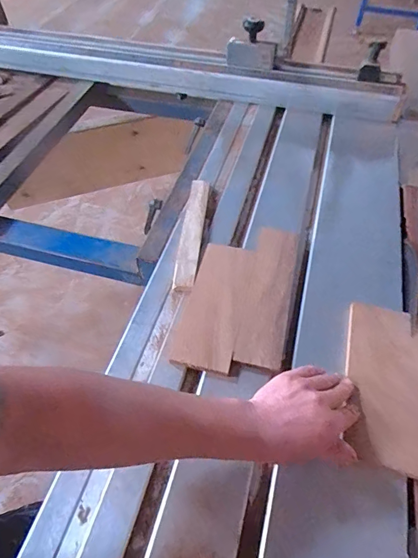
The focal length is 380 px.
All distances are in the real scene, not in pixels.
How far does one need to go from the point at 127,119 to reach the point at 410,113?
2.679 feet

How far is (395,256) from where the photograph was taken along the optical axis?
0.612 meters

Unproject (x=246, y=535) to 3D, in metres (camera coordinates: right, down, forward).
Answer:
(0.038, 0.263, 0.395)

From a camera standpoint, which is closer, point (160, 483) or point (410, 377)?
point (160, 483)

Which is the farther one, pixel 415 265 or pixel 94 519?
pixel 415 265

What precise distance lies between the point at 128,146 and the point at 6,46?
467 millimetres

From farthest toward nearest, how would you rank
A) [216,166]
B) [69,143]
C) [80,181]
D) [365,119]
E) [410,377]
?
[80,181]
[69,143]
[365,119]
[216,166]
[410,377]

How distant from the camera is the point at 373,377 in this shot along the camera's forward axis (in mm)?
479

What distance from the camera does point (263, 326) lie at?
524 mm

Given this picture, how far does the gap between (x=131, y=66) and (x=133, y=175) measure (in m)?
0.550

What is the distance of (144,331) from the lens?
0.532m

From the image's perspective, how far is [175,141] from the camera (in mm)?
1352

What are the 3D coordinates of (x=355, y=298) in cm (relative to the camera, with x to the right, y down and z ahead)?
(21.5, 2.8, 56.0)

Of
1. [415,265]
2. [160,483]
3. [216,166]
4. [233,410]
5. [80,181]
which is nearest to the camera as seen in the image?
[233,410]

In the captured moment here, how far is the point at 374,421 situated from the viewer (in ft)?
1.469

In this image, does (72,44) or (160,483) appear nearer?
(160,483)

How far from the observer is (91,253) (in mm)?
658

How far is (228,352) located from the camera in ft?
1.653

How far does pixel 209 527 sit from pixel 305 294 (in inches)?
12.62

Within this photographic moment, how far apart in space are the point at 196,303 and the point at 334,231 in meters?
0.278

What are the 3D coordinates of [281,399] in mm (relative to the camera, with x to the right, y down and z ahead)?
(77, 128, 408)

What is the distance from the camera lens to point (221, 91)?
891mm

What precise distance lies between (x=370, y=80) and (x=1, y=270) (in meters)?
1.441
